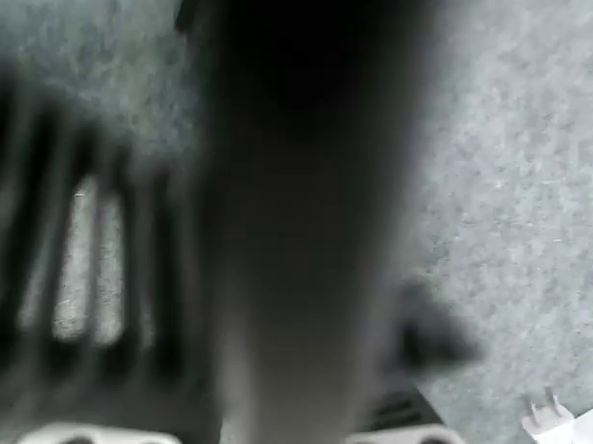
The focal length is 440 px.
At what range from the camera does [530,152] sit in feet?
0.651

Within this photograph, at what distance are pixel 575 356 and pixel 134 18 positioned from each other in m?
0.262

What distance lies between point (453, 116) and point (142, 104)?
12.7 cm

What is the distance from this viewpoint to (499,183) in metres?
0.199

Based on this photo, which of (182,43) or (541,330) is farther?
(541,330)

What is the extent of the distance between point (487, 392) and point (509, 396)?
1.4cm

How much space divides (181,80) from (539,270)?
18.6 centimetres

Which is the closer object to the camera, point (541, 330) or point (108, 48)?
point (108, 48)

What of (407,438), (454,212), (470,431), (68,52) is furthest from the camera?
(470,431)

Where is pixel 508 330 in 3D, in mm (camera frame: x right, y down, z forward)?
(106, 54, 220)

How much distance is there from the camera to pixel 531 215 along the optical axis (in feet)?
0.677

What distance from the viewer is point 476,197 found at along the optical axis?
19.8 centimetres

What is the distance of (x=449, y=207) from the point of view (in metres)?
0.197

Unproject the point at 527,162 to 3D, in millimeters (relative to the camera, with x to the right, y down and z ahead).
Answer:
(105, -27, 199)

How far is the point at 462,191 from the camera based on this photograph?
0.196 meters

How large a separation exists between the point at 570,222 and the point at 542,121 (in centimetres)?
5.3

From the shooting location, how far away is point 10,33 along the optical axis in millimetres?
152

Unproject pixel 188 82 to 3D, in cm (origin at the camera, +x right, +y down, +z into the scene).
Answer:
(-4.0, -5.2, 16.4)

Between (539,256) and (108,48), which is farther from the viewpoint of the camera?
(539,256)

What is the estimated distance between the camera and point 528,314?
220mm

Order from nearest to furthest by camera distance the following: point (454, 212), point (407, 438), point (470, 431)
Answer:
point (407, 438) < point (454, 212) < point (470, 431)

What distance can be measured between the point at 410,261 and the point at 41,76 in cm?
16.5

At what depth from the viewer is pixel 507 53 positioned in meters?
0.185
